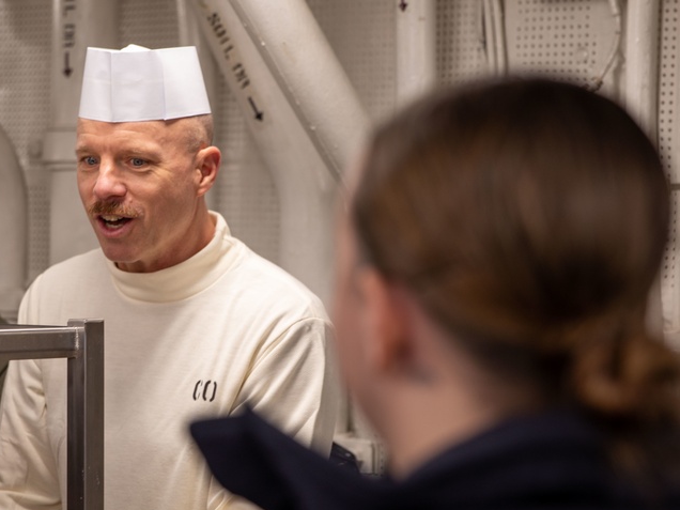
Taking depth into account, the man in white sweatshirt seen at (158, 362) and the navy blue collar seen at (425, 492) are 1.24 m apart.
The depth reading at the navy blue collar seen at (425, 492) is 1.44 m.
